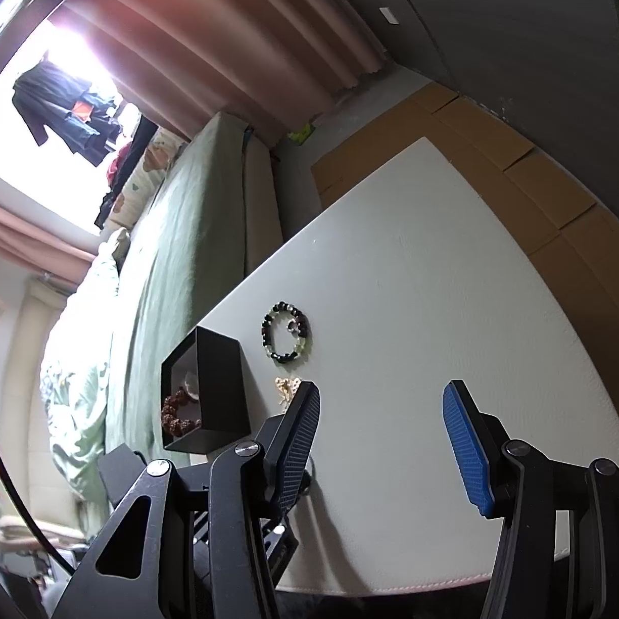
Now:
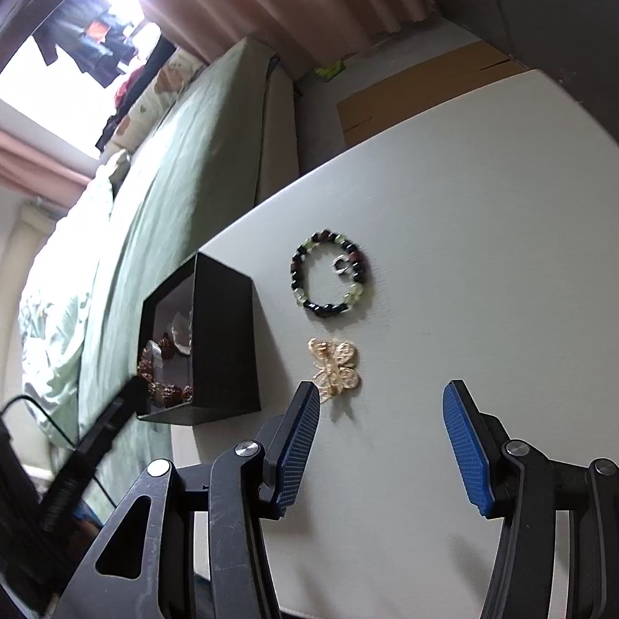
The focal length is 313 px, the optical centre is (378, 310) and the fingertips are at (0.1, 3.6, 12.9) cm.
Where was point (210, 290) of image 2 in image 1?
[208, 353]
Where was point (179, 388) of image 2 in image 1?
[193, 421]
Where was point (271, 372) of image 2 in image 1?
[256, 406]
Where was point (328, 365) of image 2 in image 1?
[287, 395]
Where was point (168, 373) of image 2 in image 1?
[184, 415]
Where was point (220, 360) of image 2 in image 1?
[219, 400]
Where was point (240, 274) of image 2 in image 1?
[229, 339]
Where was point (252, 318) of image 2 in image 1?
[241, 368]
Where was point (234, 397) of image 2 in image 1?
[233, 425]
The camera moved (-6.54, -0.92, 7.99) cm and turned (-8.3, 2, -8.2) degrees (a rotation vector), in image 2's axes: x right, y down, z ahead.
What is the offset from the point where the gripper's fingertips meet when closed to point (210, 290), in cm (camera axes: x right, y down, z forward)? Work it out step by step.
Match in image 1: (208, 353)
Lens distortion: too large to triangulate
Depth by eye ≈ 19.9 cm
Right of the camera ≈ -12.0 cm
Down from the camera ≈ -1.4 cm
From the fingertips = (right, down, depth) - fingertips = (-12.0, -1.4, 19.9) - (0.1, 3.6, 12.9) = (-12.1, -5.0, 7.0) cm
Between the fingers? no
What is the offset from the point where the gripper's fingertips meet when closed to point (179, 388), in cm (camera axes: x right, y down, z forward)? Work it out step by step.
Match in image 1: (193, 421)
Lens distortion: too large to triangulate
Depth by eye ≈ 18.6 cm
Right of the camera ≈ -14.3 cm
Down from the camera ≈ 5.6 cm
From the fingertips = (right, down, depth) - fingertips = (-14.3, 5.6, 18.6) - (0.1, 3.6, 12.9) = (-14.4, 2.0, 5.7) cm
Between the fingers? no
